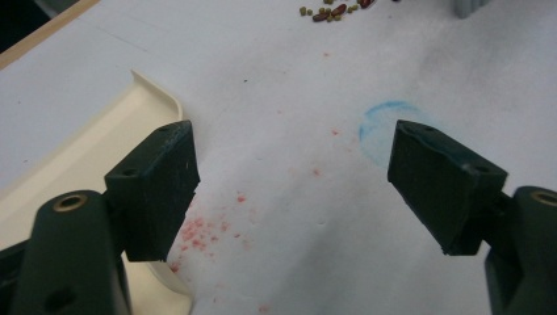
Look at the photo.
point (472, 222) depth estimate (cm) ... 7
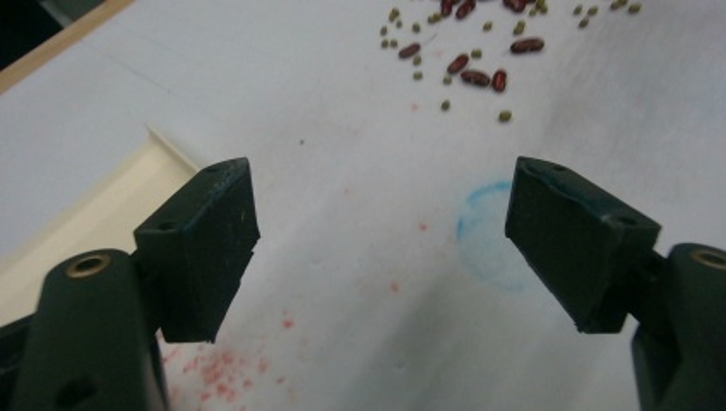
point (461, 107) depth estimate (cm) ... 19
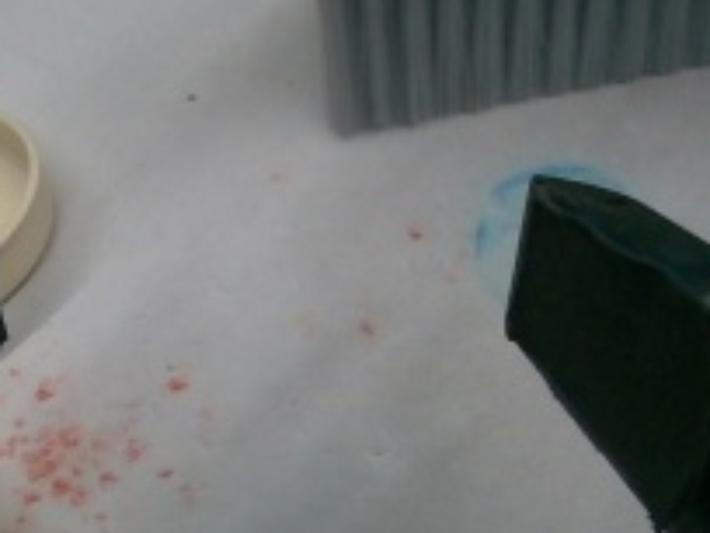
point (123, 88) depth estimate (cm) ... 23
